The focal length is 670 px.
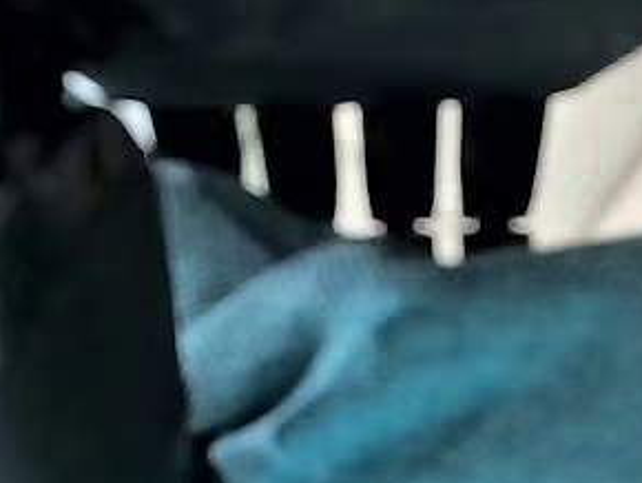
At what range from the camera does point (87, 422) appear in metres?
0.07

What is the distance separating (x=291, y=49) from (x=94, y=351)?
3.6 cm

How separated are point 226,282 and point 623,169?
0.65 m

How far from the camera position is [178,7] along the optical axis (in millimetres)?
64

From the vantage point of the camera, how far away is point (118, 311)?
0.235ft

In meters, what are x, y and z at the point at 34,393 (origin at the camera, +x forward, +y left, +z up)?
(0.064, 0.026, -0.014)

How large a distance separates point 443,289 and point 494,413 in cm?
1.8

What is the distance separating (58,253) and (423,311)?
46 mm

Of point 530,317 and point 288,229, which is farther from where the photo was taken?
point 288,229

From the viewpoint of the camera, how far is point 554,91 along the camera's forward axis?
0.08m

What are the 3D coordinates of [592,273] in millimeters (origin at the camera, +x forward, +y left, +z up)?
(88, -37, -4)

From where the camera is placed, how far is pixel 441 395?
0.279 ft

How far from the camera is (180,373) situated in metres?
0.08

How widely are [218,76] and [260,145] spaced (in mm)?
40

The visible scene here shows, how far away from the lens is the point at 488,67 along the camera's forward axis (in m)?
0.07

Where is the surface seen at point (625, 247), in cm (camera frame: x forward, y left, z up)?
(9.0, -4.3, -0.1)

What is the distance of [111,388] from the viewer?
0.235ft

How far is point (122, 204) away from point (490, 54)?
1.67 inches

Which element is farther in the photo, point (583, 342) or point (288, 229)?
point (288, 229)

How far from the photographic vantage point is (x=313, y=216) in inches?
4.95
